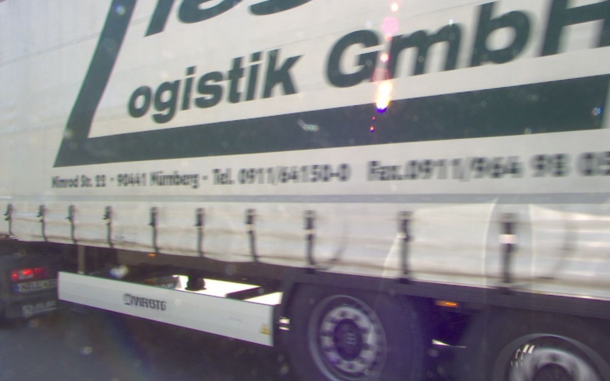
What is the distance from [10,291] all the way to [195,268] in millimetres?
3144

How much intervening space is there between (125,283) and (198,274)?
2.21 ft

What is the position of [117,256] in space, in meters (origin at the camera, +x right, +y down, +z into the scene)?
(-2.05, 0.71, 5.38)

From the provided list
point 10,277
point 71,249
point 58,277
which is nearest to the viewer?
point 58,277

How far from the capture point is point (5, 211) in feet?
19.6

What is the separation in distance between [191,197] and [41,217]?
2.47m

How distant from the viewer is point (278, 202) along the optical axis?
10.9 ft

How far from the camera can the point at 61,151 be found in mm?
5191

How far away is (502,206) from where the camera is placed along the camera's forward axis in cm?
234

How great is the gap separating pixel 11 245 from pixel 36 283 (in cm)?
224

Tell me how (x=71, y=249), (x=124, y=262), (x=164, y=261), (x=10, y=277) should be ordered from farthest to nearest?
(x=71, y=249)
(x=10, y=277)
(x=124, y=262)
(x=164, y=261)

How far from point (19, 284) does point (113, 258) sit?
1.39 metres

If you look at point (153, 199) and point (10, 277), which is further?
point (10, 277)

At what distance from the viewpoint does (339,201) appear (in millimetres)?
2964

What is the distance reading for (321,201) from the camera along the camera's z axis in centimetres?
306

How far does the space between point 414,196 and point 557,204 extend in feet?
2.47

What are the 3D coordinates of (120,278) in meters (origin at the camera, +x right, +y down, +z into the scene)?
(-2.03, 0.95, 5.42)

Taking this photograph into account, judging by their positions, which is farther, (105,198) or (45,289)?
(45,289)

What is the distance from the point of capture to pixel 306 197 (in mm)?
3146

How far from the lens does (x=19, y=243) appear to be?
24.9 feet

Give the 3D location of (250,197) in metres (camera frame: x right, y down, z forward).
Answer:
(-0.40, 0.05, 3.60)

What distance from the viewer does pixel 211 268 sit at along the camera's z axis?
4.21 m

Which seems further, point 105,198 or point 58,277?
point 58,277
